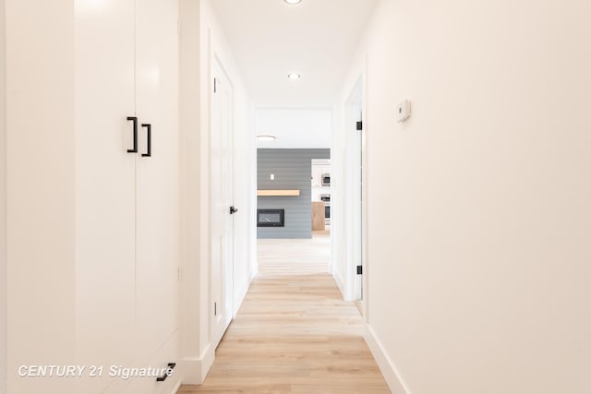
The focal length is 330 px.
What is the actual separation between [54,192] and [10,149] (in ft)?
0.47

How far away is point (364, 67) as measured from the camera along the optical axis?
7.95ft

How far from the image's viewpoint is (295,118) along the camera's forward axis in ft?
17.5

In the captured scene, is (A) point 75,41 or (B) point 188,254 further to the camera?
(B) point 188,254

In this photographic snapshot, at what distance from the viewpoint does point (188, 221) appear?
1840 mm

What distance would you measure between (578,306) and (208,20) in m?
2.20

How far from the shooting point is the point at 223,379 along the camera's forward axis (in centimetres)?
191

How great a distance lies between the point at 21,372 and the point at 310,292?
3.03 meters

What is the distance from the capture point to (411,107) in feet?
5.01

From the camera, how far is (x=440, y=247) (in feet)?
4.06

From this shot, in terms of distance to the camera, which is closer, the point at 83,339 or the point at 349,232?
the point at 83,339

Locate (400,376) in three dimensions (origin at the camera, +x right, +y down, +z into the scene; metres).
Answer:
(0.54, 0.92, 1.67)

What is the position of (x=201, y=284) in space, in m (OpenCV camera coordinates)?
(-0.54, 0.50, 1.88)

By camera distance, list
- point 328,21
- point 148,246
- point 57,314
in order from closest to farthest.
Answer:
point 57,314, point 148,246, point 328,21

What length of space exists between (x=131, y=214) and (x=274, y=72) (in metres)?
2.43

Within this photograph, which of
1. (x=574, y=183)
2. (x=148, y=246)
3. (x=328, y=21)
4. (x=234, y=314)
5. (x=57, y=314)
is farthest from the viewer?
(x=234, y=314)

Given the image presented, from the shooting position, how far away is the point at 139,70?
1345 millimetres

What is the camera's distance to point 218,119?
2.30 metres

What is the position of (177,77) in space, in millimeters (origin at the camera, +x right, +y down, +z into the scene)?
(-651, -659, 1808)

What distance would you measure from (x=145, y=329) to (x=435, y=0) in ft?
5.87

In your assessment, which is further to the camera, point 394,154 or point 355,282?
point 355,282

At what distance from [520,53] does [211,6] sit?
1.92 meters

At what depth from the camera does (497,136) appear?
883mm
